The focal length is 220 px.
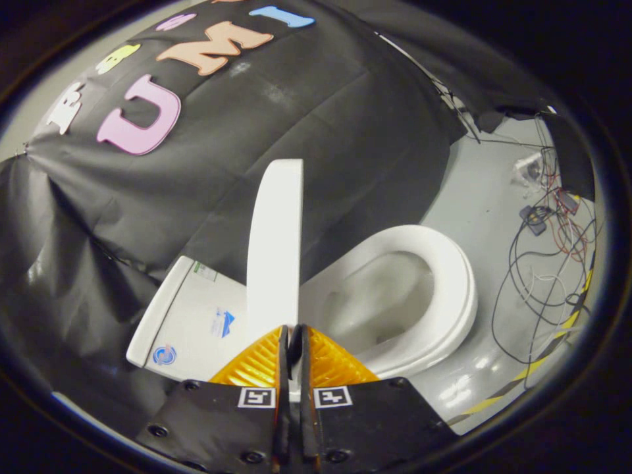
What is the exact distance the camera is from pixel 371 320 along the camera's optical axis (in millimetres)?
486

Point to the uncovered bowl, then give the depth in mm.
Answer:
[391, 296], 458 mm

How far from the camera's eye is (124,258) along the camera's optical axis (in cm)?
54.5

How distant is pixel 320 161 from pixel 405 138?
1.184 feet

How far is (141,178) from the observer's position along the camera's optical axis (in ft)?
1.721

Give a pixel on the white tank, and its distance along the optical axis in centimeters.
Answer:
(187, 316), 35.7 centimeters

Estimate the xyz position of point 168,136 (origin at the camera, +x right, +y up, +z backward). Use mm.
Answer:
(-459, 381, -500)

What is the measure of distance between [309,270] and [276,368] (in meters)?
0.730

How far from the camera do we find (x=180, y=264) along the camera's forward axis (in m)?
0.446

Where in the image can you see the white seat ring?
(459, 283)

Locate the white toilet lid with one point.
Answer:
(274,243)

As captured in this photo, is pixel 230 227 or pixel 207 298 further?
pixel 230 227

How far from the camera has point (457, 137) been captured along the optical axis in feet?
2.541

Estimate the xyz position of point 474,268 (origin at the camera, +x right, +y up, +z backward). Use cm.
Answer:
(52.0, -10.7, -55.5)

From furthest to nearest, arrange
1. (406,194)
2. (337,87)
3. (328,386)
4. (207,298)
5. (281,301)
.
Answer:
(406,194) > (337,87) > (207,298) > (281,301) > (328,386)

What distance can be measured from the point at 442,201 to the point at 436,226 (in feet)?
0.496

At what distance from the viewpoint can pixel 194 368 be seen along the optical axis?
276mm

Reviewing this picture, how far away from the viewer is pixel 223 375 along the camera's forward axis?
0.073 m

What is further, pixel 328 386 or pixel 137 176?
pixel 137 176

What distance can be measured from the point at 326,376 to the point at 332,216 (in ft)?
2.235

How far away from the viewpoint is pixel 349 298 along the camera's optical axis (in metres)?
0.479
